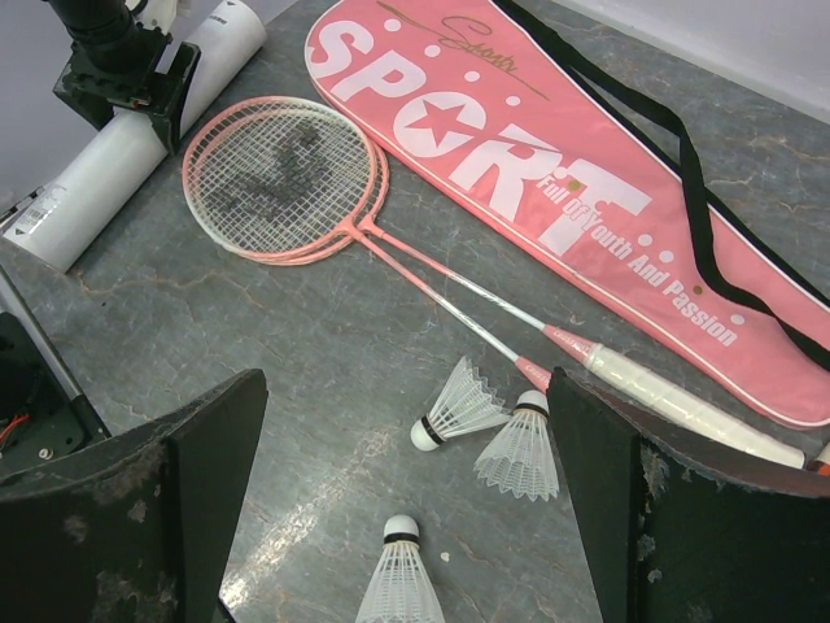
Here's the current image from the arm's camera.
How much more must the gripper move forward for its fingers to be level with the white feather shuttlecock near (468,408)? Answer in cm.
I'd say 11.4 cm.
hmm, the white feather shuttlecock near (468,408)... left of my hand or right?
My answer: right.
